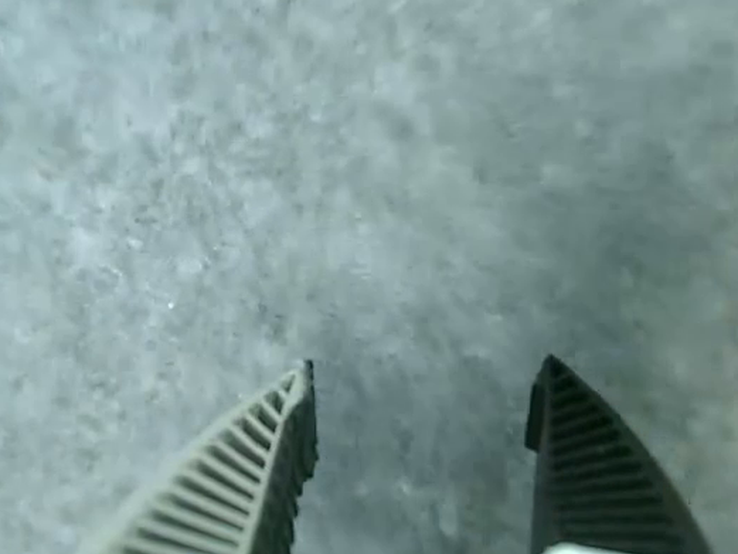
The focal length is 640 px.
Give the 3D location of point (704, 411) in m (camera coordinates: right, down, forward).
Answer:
(0.070, 0.028, 0.131)

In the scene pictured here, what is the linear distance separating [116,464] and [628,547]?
8.9cm

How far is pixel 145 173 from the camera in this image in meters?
0.117

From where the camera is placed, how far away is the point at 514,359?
0.413 feet

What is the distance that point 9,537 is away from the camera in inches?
4.67

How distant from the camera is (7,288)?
0.379 ft

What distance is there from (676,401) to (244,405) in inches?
3.47

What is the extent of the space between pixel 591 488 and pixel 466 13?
0.086 metres

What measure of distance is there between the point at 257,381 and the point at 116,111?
54mm

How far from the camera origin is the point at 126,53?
11.5cm

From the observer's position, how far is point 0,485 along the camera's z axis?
0.118 m

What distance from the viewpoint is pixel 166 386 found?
0.119m

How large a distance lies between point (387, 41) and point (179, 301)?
61mm

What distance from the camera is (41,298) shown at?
0.116 m

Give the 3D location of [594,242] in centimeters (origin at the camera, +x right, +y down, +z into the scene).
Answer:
(4.5, -0.7, 12.6)

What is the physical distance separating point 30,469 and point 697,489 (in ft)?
0.433

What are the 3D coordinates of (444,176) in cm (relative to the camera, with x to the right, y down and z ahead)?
(1.4, -1.9, 12.2)

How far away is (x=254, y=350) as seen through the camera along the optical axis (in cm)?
12.1
